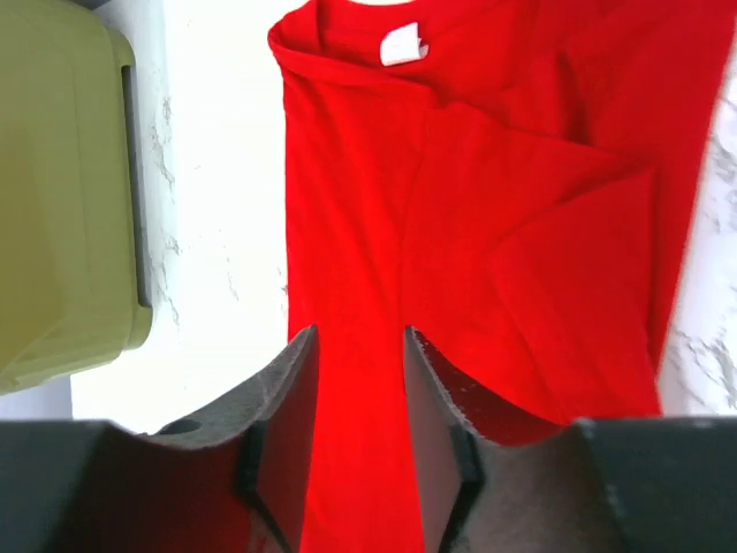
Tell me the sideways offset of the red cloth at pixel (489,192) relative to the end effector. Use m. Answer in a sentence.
The sideways correction needed to align the end effector with the red cloth at pixel (489,192) is 0.06 m right.
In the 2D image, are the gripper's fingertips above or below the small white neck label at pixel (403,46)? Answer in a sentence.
The gripper's fingertips appear below the small white neck label at pixel (403,46) in the 2D image.
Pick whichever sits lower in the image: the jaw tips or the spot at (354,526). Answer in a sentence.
In the image, the spot at (354,526) appears lower than the jaw tips.
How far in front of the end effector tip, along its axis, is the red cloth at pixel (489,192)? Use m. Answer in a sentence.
The gripper's remaining advance to be level with the red cloth at pixel (489,192) is 0.10 m.
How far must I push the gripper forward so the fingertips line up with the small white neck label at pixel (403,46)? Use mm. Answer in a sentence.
Measured along the approach axis, the fingertips are short of the small white neck label at pixel (403,46) by 180 mm.
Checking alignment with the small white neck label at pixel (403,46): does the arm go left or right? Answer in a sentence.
From the hand's current position, the small white neck label at pixel (403,46) is to the right.
